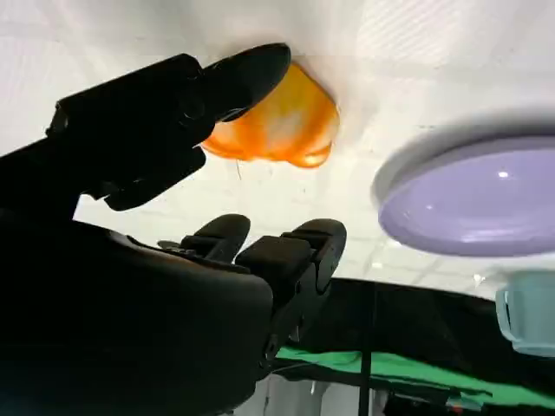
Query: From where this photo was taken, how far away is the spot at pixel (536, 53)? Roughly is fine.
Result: 19 centimetres
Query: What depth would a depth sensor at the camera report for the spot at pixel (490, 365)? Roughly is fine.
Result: 86 centimetres
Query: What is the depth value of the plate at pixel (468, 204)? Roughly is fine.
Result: 34 centimetres
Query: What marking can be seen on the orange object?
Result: A paler, whitish patch
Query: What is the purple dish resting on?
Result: A white surface
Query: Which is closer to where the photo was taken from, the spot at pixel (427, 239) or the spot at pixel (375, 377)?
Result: The spot at pixel (427, 239)
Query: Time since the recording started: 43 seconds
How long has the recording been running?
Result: It has been running for 43 seconds.
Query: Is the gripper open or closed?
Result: The gripper is open.
